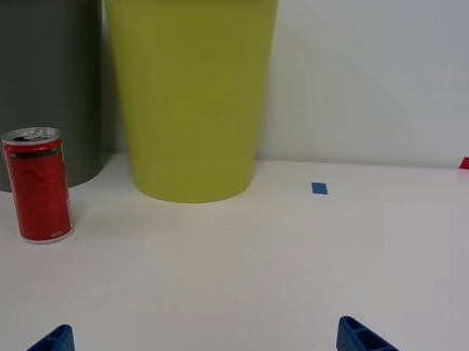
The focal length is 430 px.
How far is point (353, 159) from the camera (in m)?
0.650
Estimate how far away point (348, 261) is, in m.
0.402
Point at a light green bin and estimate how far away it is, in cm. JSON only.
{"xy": [190, 86], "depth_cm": 44.5}
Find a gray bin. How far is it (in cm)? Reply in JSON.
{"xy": [0, 62], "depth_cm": 45.0}
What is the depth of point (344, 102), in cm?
60.9
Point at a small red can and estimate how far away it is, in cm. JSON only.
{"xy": [36, 168], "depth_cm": 38.4}
